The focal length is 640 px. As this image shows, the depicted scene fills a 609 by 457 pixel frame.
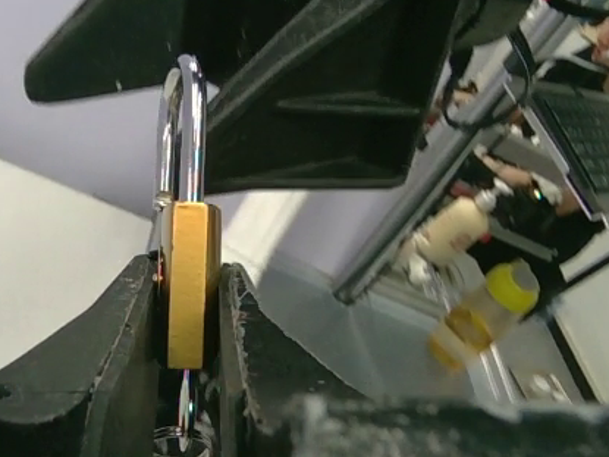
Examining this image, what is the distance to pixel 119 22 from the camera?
0.201m

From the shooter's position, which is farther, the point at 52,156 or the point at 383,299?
the point at 383,299

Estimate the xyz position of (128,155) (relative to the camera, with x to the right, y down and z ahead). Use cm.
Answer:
(-24.2, -10.0, 84.6)

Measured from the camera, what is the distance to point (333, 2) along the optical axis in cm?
16.2

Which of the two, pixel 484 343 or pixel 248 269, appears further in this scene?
pixel 484 343

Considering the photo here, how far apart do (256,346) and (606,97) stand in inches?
35.01

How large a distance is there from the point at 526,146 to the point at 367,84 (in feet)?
2.423

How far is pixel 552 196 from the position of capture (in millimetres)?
1499

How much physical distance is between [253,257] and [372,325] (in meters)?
0.393

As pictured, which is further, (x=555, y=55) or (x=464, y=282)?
(x=464, y=282)

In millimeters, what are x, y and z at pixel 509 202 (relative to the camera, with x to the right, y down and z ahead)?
(442, -59, 1467)

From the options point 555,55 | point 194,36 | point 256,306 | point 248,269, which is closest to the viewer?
point 256,306

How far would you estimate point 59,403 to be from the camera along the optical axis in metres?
0.066

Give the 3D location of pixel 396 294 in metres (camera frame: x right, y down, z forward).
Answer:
(0.142, 0.104, 1.048)

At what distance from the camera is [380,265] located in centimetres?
92.6

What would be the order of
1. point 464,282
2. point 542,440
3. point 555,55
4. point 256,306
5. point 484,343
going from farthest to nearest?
point 464,282 > point 484,343 > point 555,55 > point 256,306 > point 542,440

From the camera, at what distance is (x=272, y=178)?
17.6 cm

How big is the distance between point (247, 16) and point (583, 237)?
4.958ft

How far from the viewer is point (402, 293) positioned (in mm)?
1063

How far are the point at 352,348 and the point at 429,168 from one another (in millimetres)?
263

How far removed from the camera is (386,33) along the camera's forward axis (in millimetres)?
180

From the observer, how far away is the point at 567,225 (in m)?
1.575
